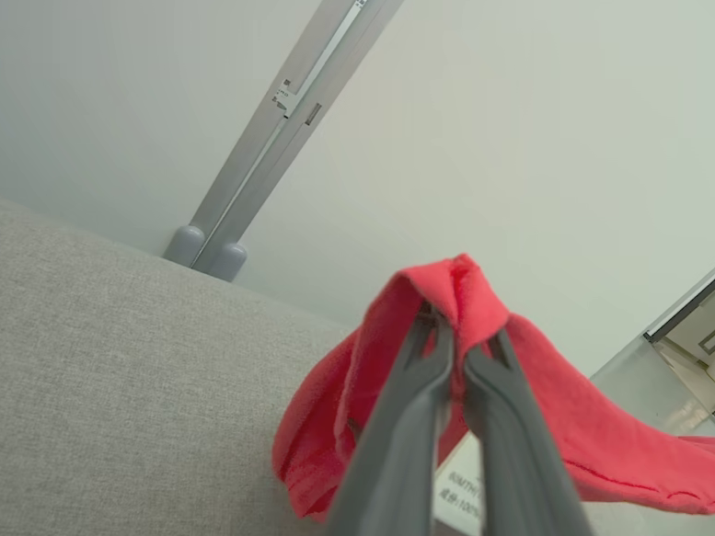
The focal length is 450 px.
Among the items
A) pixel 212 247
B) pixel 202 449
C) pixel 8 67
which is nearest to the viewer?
pixel 202 449

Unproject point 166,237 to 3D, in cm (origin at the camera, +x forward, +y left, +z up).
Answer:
(73.9, 28.3, 4.5)

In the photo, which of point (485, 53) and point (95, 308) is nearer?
point (95, 308)

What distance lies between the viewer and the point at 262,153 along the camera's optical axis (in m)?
0.685

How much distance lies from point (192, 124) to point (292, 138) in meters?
0.128

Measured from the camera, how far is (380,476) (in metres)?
0.061

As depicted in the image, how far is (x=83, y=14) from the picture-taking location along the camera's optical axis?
56.8 cm

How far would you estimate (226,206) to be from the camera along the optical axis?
0.725 m

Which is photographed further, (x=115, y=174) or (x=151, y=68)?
(x=115, y=174)

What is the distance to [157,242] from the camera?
0.739 m

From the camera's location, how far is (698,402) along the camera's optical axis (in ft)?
10.752

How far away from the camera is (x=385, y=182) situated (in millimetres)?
728

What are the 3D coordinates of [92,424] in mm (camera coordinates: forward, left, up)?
(278, 147, -88)

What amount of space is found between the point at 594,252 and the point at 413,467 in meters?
0.944

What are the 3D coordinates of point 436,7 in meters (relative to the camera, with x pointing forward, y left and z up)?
(0.595, -0.105, 0.348)

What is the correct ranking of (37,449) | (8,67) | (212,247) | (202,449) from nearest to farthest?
(37,449)
(202,449)
(8,67)
(212,247)

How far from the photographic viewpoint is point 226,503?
280 millimetres

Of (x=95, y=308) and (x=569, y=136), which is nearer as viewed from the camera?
(x=95, y=308)

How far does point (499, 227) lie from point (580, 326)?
0.389m

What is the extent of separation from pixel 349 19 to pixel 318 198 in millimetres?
256

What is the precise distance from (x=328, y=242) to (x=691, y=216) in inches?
30.04

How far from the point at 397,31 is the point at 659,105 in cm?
47.7

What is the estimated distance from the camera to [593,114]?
700 millimetres
